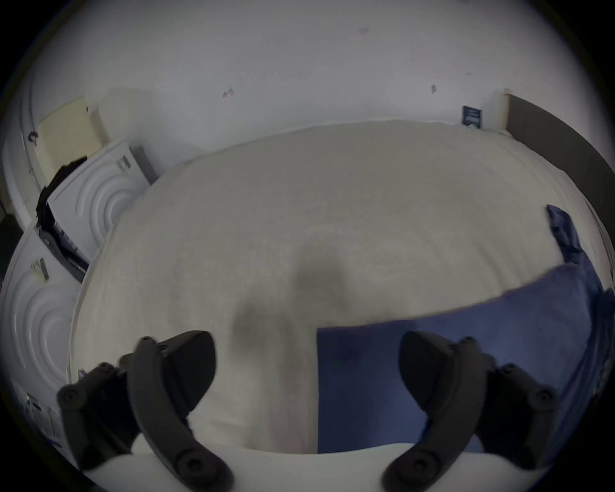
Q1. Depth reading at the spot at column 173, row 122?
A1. 0.591 metres

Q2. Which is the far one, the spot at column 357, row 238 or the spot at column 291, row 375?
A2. The spot at column 357, row 238

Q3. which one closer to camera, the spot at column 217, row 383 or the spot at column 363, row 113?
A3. The spot at column 217, row 383

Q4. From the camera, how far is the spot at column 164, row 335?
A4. 0.140 metres

